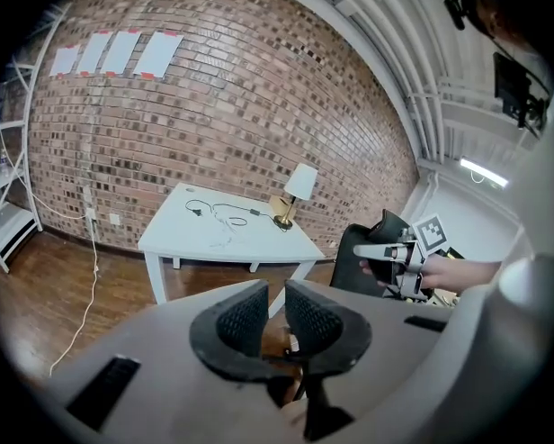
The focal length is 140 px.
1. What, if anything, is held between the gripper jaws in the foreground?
Nothing
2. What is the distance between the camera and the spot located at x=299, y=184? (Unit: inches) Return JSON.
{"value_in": 27.6}
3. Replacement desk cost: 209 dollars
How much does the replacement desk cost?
209 dollars
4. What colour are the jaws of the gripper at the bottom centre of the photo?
Black
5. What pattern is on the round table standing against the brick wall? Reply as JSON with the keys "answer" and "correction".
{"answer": null, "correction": "The table against the brick wall is not round; it has a rectangular top, which is plain white."}
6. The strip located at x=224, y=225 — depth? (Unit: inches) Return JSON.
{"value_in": 21.4}
